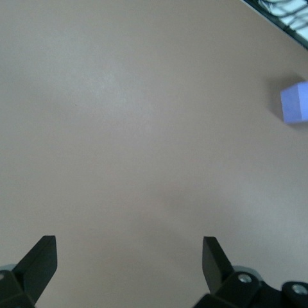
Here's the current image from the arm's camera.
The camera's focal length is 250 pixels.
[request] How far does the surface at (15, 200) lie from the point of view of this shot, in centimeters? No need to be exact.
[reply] 49 centimeters
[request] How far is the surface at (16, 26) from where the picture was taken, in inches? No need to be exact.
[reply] 19 inches
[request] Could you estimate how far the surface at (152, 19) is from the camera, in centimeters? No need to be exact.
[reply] 48 centimeters
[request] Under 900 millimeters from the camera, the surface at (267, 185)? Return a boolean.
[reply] true
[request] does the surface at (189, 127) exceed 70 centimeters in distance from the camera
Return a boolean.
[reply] false
